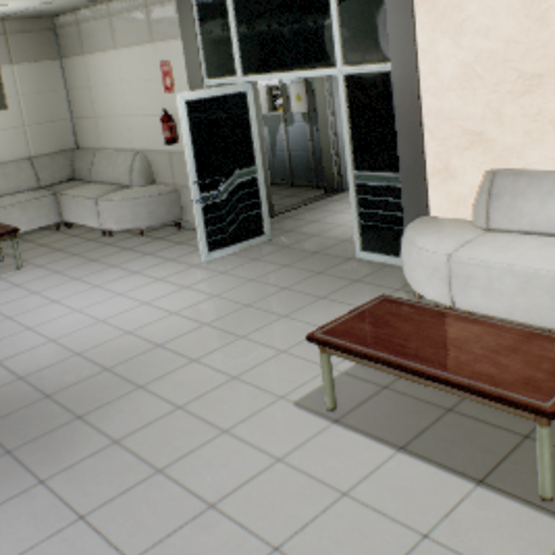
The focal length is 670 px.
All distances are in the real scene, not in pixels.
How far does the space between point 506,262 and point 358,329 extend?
1397 mm

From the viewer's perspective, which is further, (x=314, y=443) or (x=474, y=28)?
(x=474, y=28)

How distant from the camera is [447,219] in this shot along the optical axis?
236 inches

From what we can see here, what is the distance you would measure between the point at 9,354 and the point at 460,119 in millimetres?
4488

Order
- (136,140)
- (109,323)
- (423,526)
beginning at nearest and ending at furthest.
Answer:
(423,526) < (109,323) < (136,140)

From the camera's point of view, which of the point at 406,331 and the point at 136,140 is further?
the point at 136,140

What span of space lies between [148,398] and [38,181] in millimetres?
6827

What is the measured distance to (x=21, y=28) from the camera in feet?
33.4

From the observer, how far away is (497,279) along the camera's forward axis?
16.3 feet

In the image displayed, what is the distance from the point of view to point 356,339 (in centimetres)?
413

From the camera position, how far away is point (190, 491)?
12.6 feet

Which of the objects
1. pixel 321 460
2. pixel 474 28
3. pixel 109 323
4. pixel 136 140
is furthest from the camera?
pixel 136 140

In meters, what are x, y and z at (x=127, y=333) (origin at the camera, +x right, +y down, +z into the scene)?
(-1.35, 0.47, 6.09)

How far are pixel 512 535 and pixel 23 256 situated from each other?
7.56 m

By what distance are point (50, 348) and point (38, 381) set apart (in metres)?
0.64

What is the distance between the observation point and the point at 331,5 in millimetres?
6407

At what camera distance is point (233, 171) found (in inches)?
309

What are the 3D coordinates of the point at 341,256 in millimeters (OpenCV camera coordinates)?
(712, -272, 7411)

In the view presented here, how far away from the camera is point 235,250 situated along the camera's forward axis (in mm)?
8061

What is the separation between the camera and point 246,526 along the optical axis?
139 inches

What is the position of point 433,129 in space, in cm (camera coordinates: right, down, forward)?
(143, -138, 600)

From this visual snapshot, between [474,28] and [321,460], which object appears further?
[474,28]

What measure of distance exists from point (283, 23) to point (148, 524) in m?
5.31
